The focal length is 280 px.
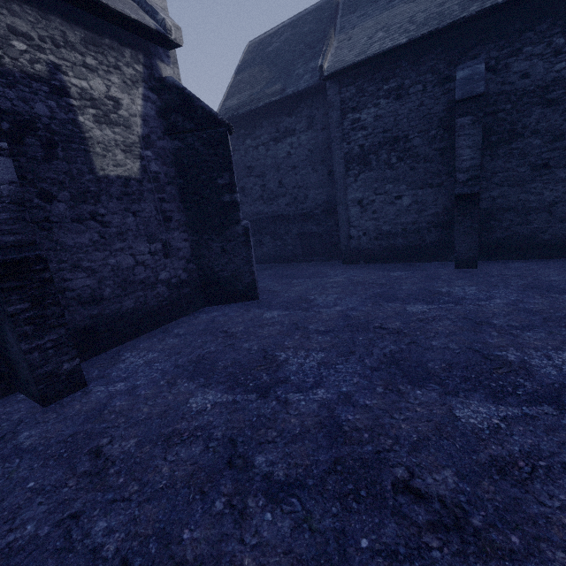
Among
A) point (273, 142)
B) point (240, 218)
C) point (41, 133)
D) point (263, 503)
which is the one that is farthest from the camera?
point (273, 142)

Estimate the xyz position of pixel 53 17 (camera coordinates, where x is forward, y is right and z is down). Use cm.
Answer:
(532, -432, -500)

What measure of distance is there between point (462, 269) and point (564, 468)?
291 inches

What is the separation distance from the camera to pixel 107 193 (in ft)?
20.2

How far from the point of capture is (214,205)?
25.7ft

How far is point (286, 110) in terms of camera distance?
12133 millimetres

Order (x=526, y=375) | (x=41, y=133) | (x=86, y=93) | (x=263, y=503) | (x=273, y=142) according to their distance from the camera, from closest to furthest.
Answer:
(x=263, y=503) < (x=526, y=375) < (x=41, y=133) < (x=86, y=93) < (x=273, y=142)

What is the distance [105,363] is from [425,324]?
20.6 ft

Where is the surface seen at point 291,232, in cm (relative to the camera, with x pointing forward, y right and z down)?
(1366, 41, -245)

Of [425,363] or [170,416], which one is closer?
[170,416]

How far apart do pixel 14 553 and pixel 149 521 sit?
1.06 meters

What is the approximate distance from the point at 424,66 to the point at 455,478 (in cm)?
1099

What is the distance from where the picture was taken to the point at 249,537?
2.16 m

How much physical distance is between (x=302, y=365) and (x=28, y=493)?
3391 millimetres

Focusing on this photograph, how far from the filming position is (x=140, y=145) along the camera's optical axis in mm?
6770

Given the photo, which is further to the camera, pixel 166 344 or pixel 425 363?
pixel 166 344

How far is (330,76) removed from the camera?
10.0 metres

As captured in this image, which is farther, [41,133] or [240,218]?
[240,218]

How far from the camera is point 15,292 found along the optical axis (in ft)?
13.1

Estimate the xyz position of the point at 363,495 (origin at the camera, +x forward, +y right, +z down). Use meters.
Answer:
(2.35, 0.67, 1.77)

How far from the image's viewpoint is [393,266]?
33.9 ft

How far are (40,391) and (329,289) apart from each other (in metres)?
6.77

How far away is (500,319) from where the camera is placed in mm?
5098
